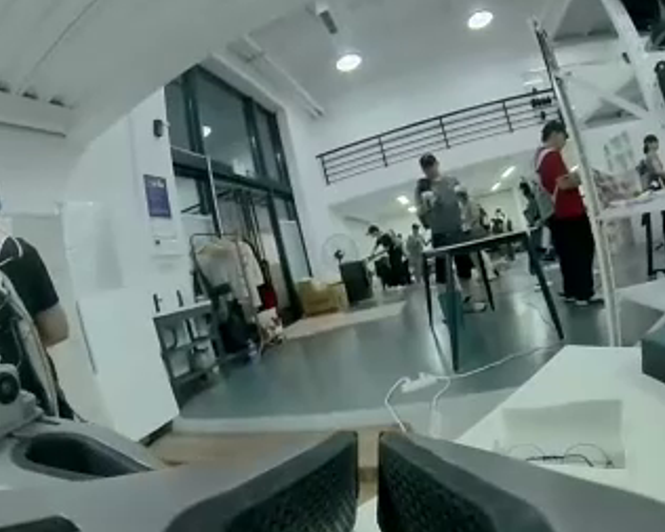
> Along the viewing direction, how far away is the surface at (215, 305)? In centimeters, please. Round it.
348 centimeters.
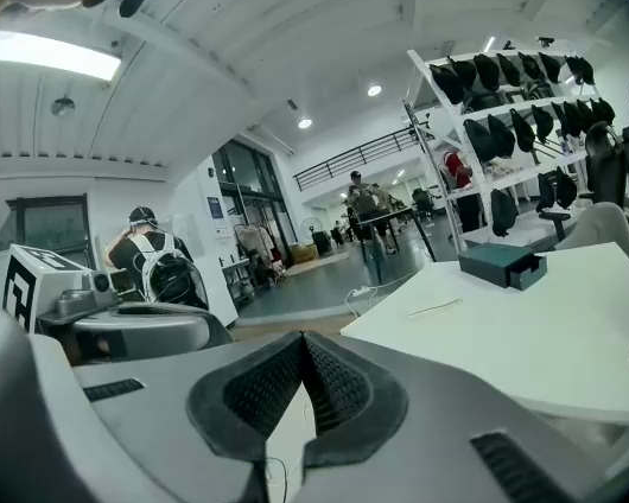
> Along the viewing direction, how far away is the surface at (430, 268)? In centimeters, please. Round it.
79 centimeters.
